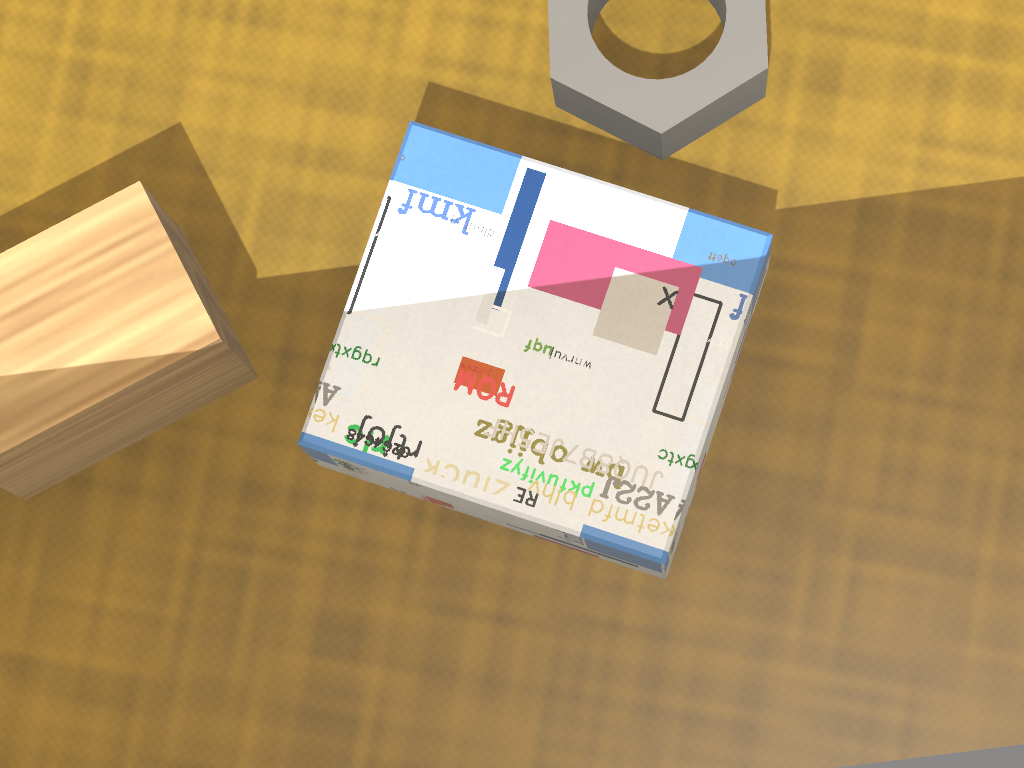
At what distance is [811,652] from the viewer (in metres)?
0.499

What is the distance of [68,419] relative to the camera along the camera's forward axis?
472 mm

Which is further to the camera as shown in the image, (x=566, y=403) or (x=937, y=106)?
(x=937, y=106)

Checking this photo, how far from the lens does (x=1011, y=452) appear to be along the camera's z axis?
0.502 m

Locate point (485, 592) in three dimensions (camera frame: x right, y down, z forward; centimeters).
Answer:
(-0.5, 3.7, 50.4)

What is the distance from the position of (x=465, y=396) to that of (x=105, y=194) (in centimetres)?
8.7

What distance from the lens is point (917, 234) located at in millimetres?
510

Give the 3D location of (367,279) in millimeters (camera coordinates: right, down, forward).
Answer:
(-25, -18, 483)

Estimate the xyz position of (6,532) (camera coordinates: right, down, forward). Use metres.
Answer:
(-0.092, 0.027, 0.511)

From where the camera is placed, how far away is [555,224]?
0.483 m

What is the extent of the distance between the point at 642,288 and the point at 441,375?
3.7 cm

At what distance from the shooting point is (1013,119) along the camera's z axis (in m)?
0.512

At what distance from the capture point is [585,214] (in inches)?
19.01

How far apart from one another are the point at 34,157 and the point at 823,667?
173 mm

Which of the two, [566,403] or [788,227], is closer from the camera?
[566,403]

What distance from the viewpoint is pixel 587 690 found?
0.500 meters

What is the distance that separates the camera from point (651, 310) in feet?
1.573

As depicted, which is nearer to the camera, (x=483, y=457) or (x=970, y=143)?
(x=483, y=457)

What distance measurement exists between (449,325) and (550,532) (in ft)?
0.131

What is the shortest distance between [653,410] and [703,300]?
0.068 feet

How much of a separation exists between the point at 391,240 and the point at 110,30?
0.080 meters
